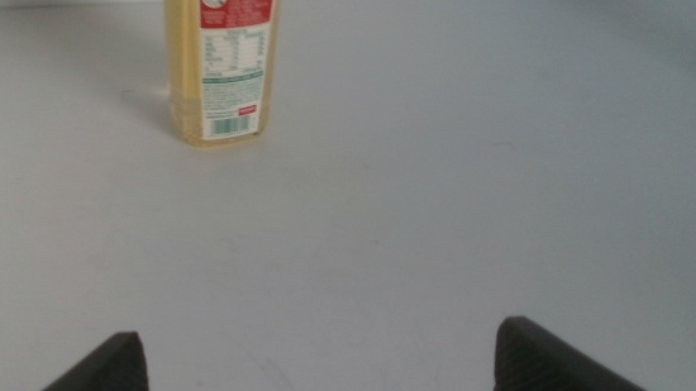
**Question:** What translation of the gripper, in its own frame, lands the fingertips on the yellow bottle located at 218,68?
**Answer:** You'd move 55 mm left, 35 mm up and 241 mm forward.

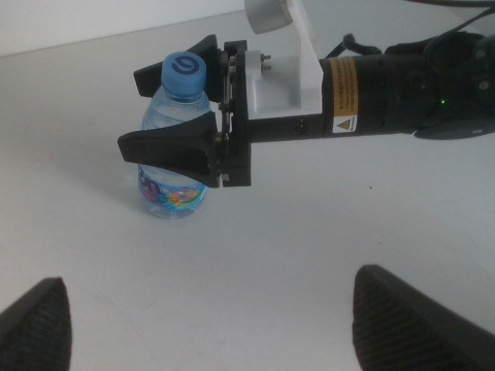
**Question:** What translation of the gripper, in its own frame, lands the fingertips on the bottle located at 176,110?
**Answer:** You'd move 21 mm left, 1 mm up and 238 mm forward.

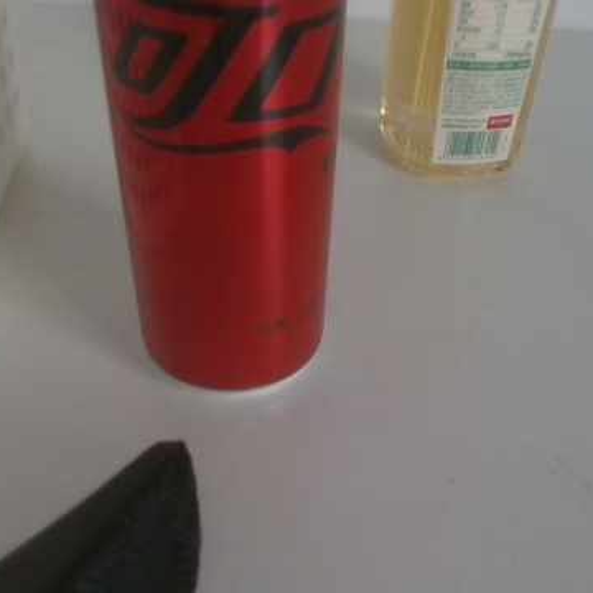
**Question:** What translation of the gripper, in its own frame, lands the fingertips on the red soda can located at 224,182?
**Answer:** You'd move 46 mm left, 34 mm up and 75 mm forward.

